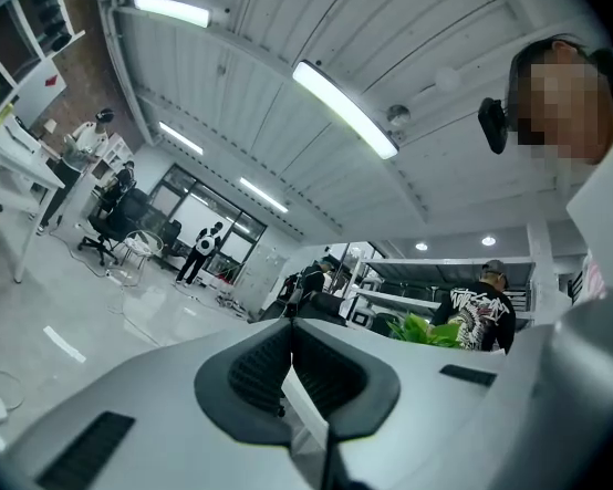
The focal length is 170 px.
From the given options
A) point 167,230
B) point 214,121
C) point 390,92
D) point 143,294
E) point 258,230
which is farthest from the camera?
point 258,230

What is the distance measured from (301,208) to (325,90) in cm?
304.0

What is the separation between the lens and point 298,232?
5.524m

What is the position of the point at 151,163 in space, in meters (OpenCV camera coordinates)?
(-4.449, -2.354, 3.357)

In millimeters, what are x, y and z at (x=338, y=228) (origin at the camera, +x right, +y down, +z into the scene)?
(817, -425, 4302)

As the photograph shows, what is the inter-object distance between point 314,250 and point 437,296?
458.0 cm

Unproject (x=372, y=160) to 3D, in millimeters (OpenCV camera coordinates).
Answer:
(844, -1045, 1920)

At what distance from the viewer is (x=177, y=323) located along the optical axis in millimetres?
1778

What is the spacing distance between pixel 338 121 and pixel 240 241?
4.316 m

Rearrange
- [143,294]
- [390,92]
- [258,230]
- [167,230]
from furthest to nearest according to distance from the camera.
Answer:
[258,230], [167,230], [143,294], [390,92]

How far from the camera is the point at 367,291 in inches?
82.70

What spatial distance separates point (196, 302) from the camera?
2931 mm

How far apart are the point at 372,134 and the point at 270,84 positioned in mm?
1455

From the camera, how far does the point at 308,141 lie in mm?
2276

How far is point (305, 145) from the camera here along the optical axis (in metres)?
2.374

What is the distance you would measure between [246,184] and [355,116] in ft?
9.202

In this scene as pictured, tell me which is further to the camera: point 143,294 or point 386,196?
point 386,196

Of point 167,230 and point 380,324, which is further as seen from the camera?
point 167,230

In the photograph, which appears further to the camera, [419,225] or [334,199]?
[334,199]

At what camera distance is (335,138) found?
6.796ft

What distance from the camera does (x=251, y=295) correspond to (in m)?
4.692

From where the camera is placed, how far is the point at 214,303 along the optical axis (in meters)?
3.541

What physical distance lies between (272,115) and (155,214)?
4.411 metres
